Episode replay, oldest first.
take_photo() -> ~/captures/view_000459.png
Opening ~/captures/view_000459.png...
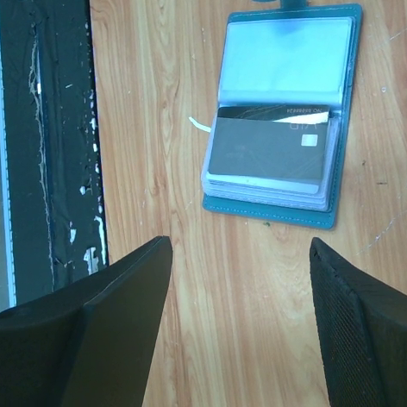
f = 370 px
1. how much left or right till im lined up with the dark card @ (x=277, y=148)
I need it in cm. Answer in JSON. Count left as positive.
{"left_cm": -2.4}
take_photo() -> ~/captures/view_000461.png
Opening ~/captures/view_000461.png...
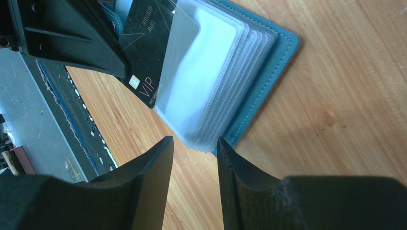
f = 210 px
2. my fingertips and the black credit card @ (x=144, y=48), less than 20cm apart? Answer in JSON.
{"result": true}
